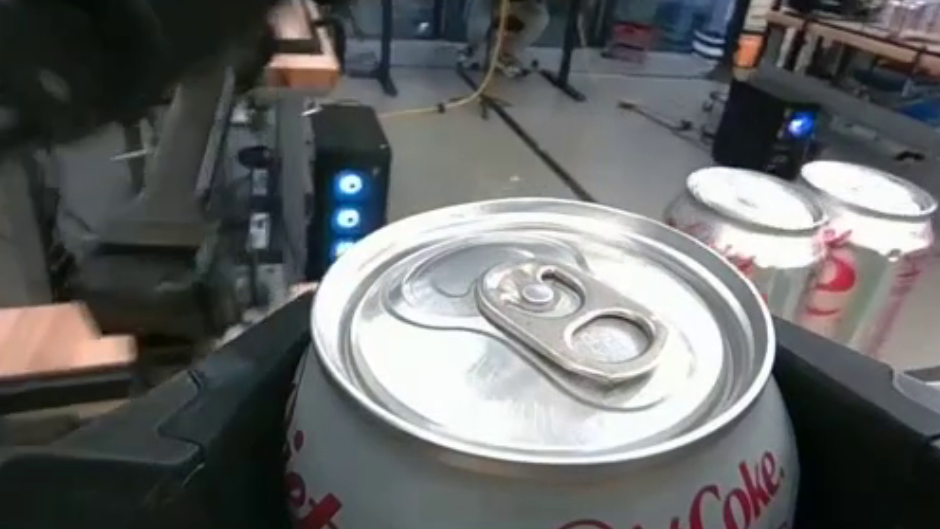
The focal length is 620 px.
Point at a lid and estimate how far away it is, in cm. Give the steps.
Pixel: (544, 332)
Edges: (315, 331), (772, 331)
Apparent span = 772 - 315 = 457 px
Real span ≈ 5.6 cm
Depth = focal length * real span / apparent span = 620 * 5.6 / 457 = 7.6 cm
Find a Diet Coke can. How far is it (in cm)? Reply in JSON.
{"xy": [541, 423], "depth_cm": 6.3}
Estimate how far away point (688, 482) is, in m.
0.063
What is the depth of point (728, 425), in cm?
6.4
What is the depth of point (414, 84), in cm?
409.1
